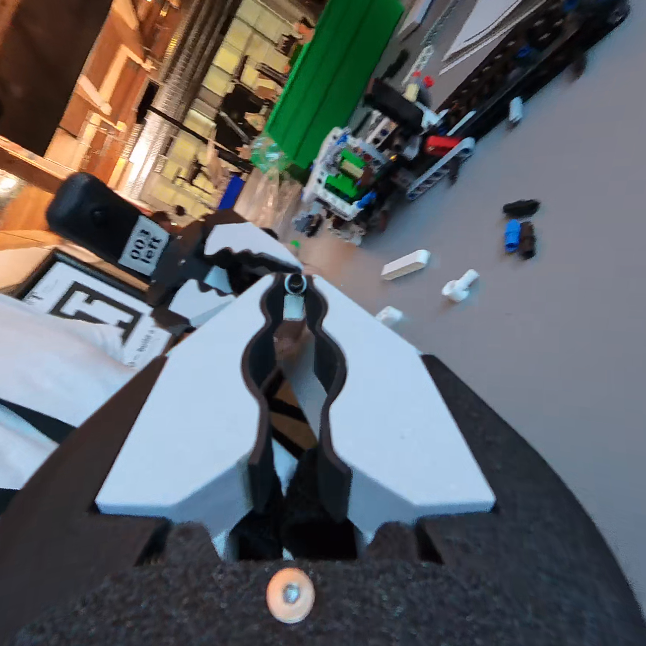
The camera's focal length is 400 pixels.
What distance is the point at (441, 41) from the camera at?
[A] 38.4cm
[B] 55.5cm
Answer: A
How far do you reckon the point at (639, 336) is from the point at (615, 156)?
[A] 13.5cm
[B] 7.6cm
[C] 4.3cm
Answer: B
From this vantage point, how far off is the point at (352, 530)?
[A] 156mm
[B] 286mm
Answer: A
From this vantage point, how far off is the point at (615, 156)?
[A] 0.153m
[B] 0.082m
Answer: A
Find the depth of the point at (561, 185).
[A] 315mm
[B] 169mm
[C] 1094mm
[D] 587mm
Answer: B
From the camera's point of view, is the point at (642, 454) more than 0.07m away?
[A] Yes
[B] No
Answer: A
